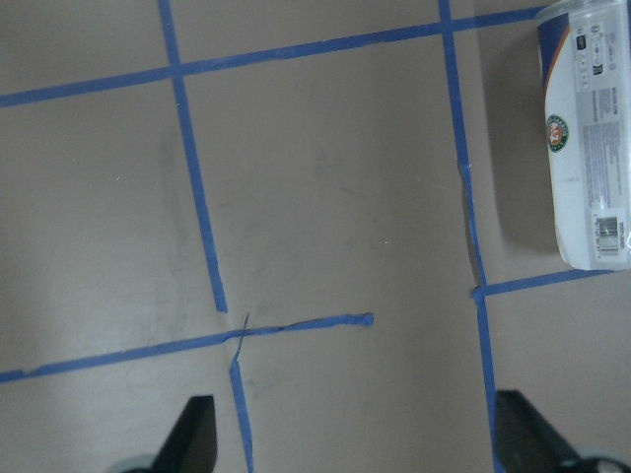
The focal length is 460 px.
### How far to the left or right of where the gripper is pointing is the can?
186 mm right.

### Please report the distance between the lens and the can.
342 mm.

### In camera terms, does the TCP go up or down to point at the can?
Up.

